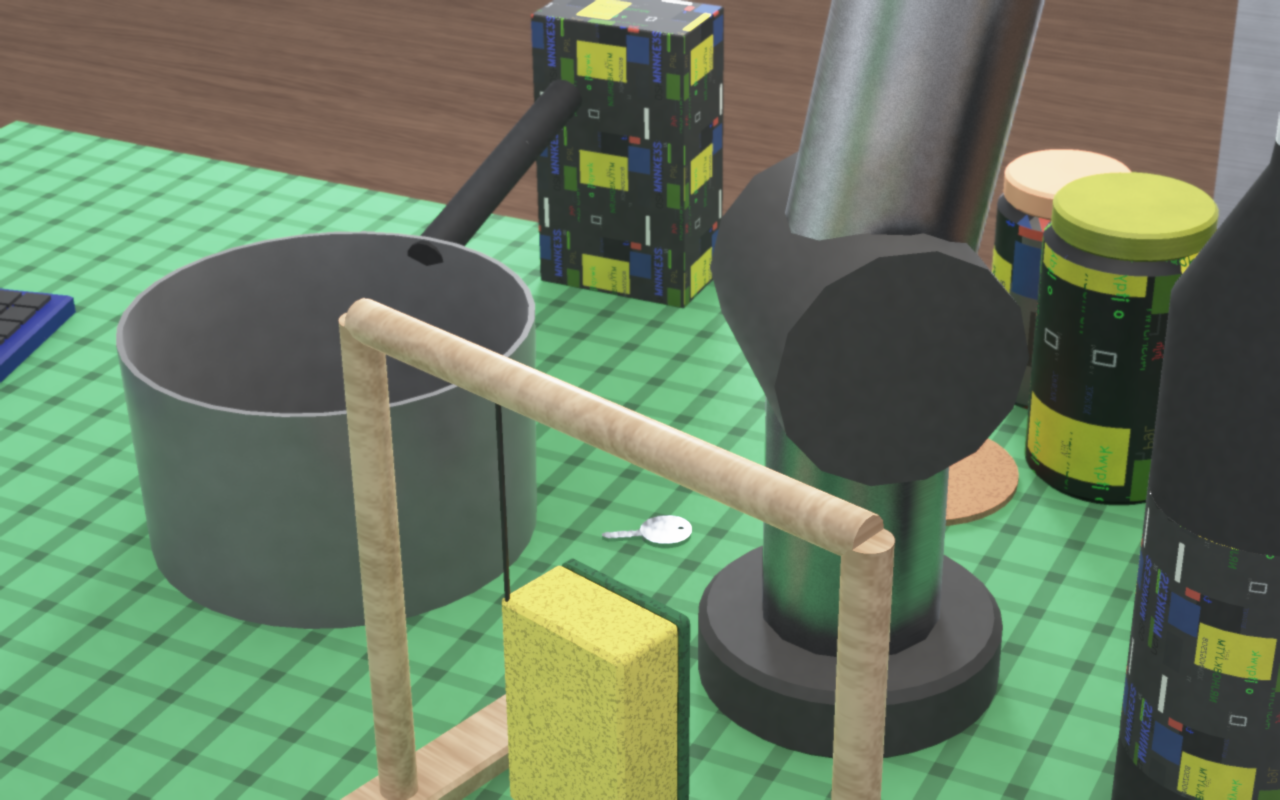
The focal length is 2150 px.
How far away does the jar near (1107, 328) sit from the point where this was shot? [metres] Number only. 1.043
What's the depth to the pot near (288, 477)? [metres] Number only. 0.964
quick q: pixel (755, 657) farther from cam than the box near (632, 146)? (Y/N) N
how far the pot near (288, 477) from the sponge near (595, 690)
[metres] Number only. 0.256
